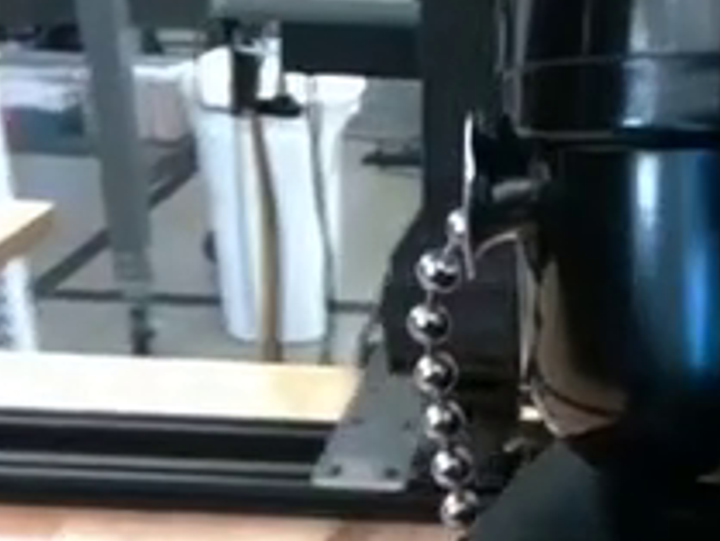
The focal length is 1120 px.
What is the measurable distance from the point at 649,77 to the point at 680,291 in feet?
0.050

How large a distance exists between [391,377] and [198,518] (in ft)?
0.490

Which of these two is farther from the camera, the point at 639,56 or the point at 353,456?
the point at 353,456

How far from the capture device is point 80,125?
105.52 inches

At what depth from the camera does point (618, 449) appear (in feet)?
0.265

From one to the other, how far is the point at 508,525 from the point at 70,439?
2.132ft

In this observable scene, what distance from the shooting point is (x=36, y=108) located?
2.699m

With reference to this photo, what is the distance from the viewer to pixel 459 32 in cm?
52.0

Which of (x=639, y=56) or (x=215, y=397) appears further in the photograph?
(x=215, y=397)

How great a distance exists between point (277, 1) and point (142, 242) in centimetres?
175.0

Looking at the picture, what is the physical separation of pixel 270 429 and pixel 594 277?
615 millimetres

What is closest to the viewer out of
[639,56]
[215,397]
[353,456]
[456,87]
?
[639,56]

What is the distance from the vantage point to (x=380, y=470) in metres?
0.628

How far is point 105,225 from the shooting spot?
8.609 ft

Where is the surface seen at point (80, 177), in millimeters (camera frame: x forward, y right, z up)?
(2756, -612, 214)

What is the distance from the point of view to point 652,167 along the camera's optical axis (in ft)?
0.255

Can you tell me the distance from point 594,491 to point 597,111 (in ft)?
0.092

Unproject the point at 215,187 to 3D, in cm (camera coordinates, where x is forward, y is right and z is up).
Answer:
(248.1, -28.7, 17.5)

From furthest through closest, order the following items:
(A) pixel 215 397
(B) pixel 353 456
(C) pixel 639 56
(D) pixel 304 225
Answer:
(D) pixel 304 225 > (A) pixel 215 397 > (B) pixel 353 456 > (C) pixel 639 56

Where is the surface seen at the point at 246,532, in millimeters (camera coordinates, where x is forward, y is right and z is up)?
(621, -56, -138)

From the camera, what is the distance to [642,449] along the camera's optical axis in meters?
0.079

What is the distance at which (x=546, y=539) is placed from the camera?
7.4cm
